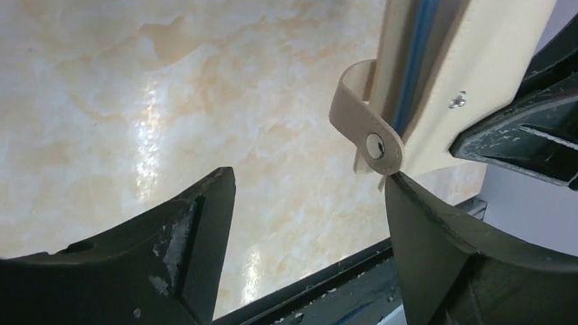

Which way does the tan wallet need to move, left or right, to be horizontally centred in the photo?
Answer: left
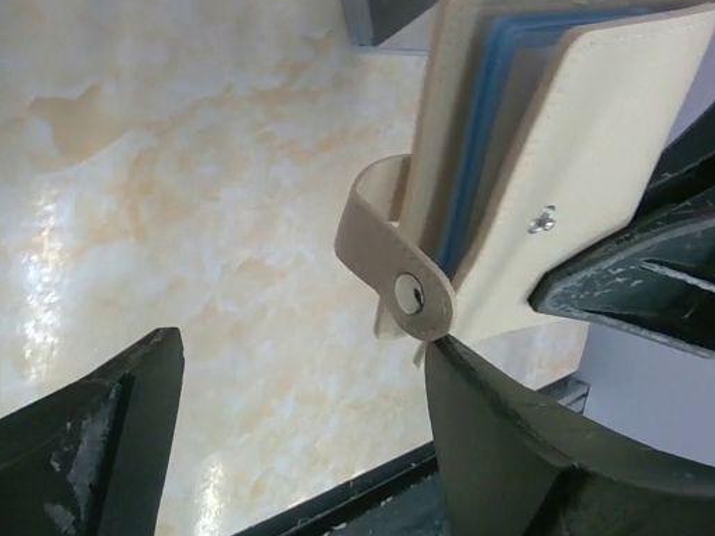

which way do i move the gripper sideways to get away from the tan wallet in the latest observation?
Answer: left
